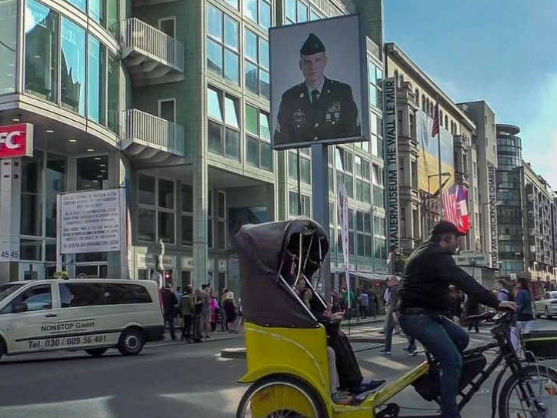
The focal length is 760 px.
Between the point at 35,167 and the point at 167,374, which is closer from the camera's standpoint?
the point at 167,374

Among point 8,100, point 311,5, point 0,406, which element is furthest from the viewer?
point 311,5

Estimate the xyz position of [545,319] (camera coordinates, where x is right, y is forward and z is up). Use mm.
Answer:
(12811, 35813, -5273)

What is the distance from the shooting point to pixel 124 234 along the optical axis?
80.4 ft

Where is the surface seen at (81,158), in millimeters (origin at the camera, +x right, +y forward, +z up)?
(-7340, 28996, 1862)

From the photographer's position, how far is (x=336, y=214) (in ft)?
152

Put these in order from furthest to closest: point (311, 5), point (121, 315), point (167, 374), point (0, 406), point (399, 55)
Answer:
point (399, 55) → point (311, 5) → point (121, 315) → point (167, 374) → point (0, 406)

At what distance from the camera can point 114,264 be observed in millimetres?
27584

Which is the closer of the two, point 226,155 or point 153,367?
point 153,367

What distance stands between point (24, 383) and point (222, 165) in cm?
2021

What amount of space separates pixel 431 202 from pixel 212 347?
1946 inches

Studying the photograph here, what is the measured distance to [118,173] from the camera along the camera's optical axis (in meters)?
28.0

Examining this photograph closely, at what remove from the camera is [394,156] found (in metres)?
56.2

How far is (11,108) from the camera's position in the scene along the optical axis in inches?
895

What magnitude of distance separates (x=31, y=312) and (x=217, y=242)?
19103 millimetres

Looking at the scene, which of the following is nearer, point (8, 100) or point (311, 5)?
point (8, 100)

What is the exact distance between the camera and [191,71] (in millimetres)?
30907

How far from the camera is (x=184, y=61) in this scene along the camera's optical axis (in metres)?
31.0

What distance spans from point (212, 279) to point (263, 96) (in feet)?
28.6

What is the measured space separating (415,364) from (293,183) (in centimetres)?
2513

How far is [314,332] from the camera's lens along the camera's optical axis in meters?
5.99

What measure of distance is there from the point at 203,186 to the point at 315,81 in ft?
41.8

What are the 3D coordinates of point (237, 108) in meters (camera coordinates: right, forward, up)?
(-1.78, 33.55, 4.40)
